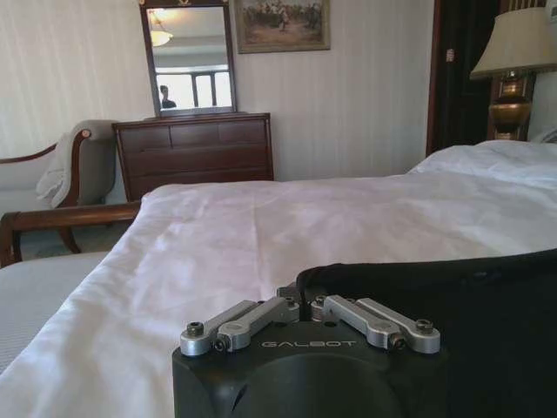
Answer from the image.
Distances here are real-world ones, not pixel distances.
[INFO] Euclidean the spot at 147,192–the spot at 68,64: 124.5 centimetres
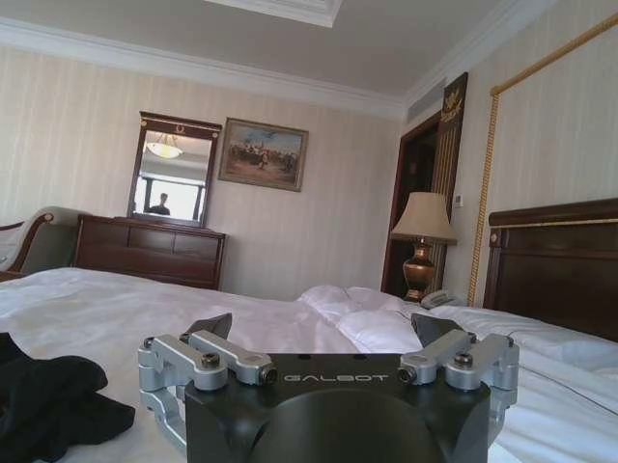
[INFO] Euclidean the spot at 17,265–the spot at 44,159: 117.4 centimetres
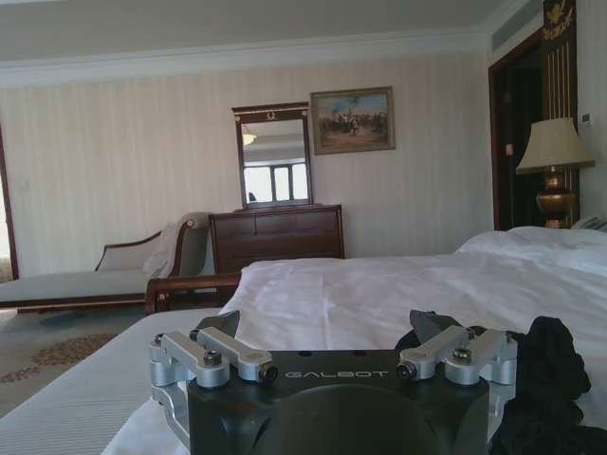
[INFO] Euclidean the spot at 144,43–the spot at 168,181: 126.4 centimetres
